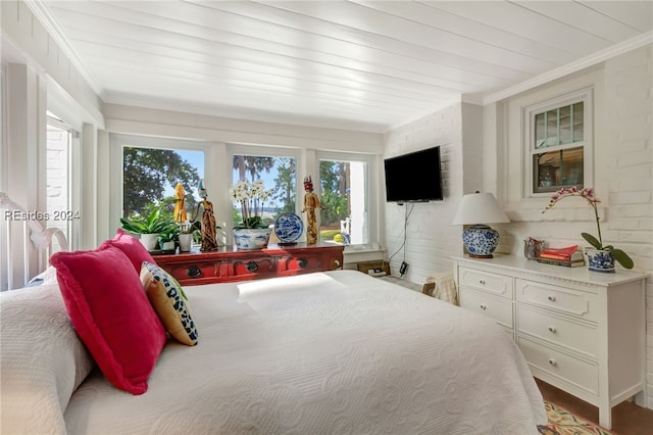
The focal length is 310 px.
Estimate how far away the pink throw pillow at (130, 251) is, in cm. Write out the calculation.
Edge pixels: (114, 236), (155, 263)
Physical size ≈ 22.0 cm
Size in the image = √((155 − 114)² + (263 − 236)²) = 49 px
Distance = focal length × physical size ÷ size in the image = 310 × 22.0 ÷ 49 = 139.2 cm
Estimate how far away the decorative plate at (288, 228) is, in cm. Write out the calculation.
Edge pixels: (288, 212), (288, 243)
Physical size ≈ 29.1 cm
Size in the image = 243 − 212 = 31 px
Distance = focal length × physical size ÷ size in the image = 310 × 29.1 ÷ 31 = 291.0 cm
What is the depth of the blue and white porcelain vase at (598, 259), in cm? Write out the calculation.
Edge pixels: (586, 259), (614, 259)
Physical size ≈ 17.2 cm
Size in the image = 614 − 586 = 28 px
Distance = focal length × physical size ÷ size in the image = 310 × 17.2 ÷ 28 = 190.4 cm
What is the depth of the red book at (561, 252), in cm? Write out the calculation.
Edge pixels: (539, 256), (582, 252)
Physical size ≈ 29.8 cm
Size in the image = √((582 − 539)² + (256 − 252)²) = 43 px
Distance = focal length × physical size ÷ size in the image = 310 × 29.8 ÷ 43 = 214.8 cm
